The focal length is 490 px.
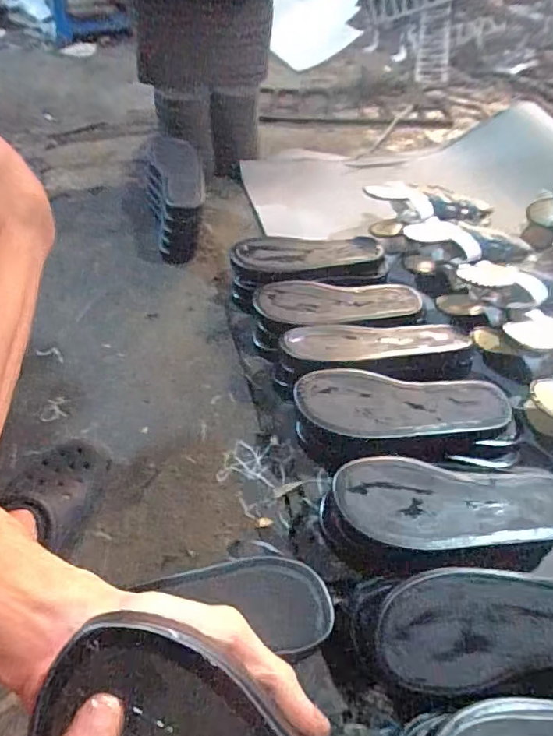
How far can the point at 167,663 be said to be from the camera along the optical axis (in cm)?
22.0

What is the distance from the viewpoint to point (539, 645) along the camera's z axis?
1.381 ft

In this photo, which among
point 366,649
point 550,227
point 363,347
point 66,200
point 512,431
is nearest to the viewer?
point 366,649

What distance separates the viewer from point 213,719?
21.7cm

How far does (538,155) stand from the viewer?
104.1cm

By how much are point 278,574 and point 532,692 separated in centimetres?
23.8

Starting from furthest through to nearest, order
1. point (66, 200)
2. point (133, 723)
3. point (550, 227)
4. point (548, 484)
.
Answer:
point (66, 200), point (550, 227), point (548, 484), point (133, 723)

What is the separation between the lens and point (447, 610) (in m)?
0.430

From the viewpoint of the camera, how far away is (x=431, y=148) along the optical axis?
1.075m

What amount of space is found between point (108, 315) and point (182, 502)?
13.93 inches

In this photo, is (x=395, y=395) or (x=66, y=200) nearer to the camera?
(x=395, y=395)

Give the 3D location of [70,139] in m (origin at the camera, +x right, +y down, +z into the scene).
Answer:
(-0.518, -0.575, 1.230)

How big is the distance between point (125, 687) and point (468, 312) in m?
0.681

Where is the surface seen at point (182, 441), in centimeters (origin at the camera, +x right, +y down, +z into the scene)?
(-12.2, 9.5, 62.9)

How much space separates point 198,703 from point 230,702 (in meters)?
0.014

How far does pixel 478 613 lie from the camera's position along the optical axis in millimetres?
429

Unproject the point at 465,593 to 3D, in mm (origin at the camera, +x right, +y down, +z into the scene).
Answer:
(170, 202, 434)

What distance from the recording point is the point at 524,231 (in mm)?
898

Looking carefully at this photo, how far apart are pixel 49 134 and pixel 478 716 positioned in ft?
4.705

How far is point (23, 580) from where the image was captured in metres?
0.260

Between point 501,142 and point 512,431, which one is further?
point 501,142

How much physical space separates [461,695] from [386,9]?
1.651 meters

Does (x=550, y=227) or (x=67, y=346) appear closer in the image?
(x=67, y=346)
